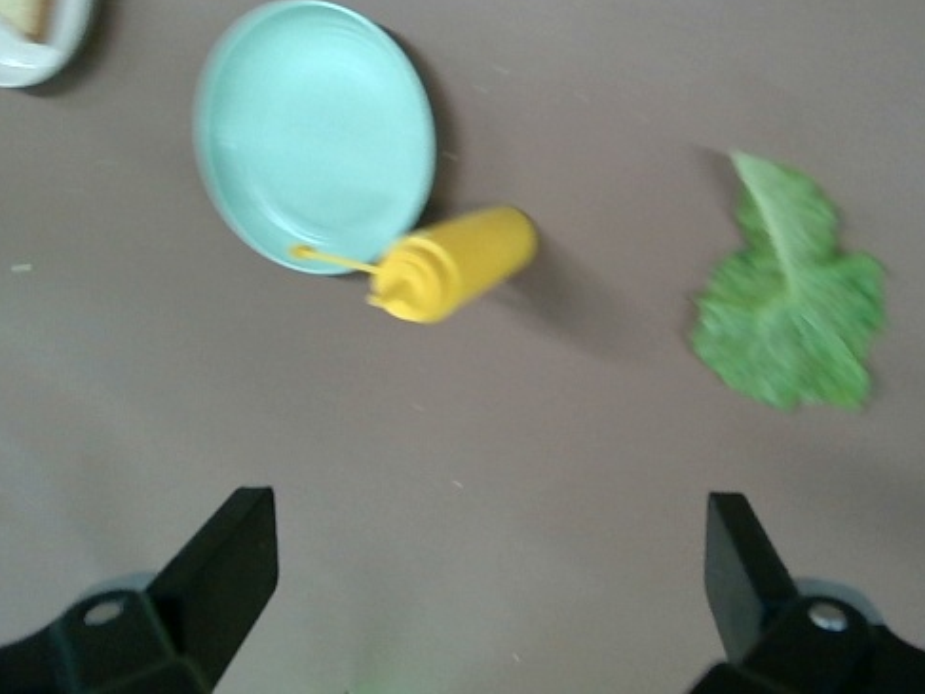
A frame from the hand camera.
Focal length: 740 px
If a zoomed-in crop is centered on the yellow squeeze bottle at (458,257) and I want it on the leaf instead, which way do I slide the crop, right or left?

Right

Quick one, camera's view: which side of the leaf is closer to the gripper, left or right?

Left

